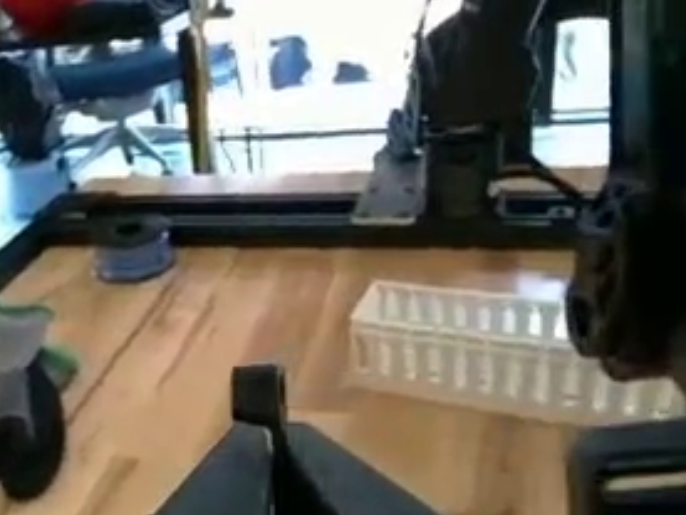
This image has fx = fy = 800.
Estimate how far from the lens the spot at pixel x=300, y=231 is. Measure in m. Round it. 0.69
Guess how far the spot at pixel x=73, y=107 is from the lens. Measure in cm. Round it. 349
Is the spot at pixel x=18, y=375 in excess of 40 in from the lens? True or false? false
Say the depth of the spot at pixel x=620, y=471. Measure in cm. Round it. 20
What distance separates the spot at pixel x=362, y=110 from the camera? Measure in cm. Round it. 347
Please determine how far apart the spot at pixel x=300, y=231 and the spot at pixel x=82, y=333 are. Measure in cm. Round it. 21
